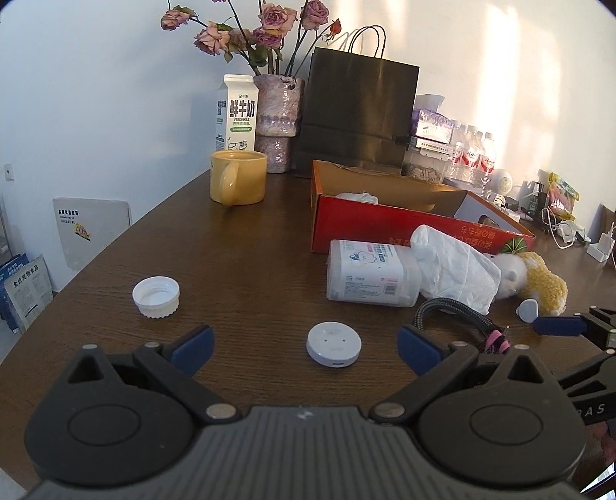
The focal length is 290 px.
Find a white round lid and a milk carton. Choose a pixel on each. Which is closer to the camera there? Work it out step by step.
White round lid: pixel (332, 344), depth ~ 20.1 cm
Milk carton: pixel (238, 94), depth ~ 53.1 cm
Comparison: 20.1 < 53.1
Answer: white round lid
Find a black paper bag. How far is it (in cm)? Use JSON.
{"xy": [358, 99], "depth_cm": 58.9}
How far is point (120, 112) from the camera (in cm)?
68.5
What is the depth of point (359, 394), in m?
0.175
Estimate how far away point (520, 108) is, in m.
0.633
